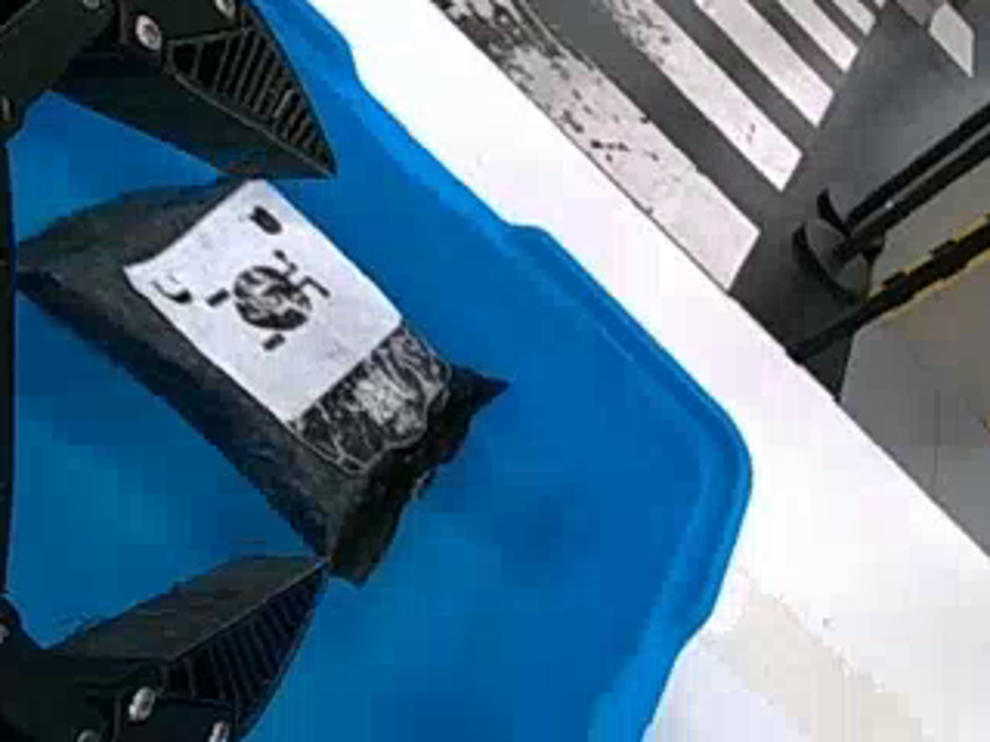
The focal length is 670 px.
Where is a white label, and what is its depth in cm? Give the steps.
Pixel: (255, 285)
Endpoints: (197, 229), (343, 375)
Span in the image = √((343 − 197)² + (375 − 229)²) = 206 px
True span ≈ 6.2 cm
Depth = focal length × true span / span in the image = 670 × 6.2 / 206 = 20.2 cm
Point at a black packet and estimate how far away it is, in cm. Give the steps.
Pixel: (199, 313)
Endpoints: (99, 207), (426, 482)
Span in the image = √((426 − 99)² + (482 − 207)²) = 427 px
True span ≈ 12.7 cm
Depth = focal length × true span / span in the image = 670 × 12.7 / 427 = 19.9 cm
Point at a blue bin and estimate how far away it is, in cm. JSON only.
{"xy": [515, 629], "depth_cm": 22.8}
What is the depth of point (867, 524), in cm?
38.8
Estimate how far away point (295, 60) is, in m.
0.218
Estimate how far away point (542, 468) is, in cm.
26.3
